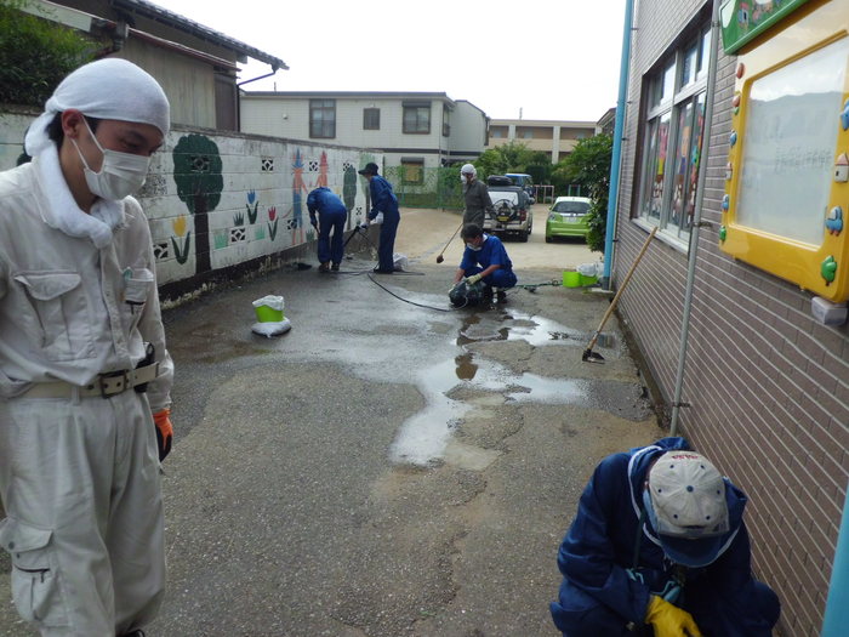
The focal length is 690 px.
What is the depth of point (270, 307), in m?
7.35
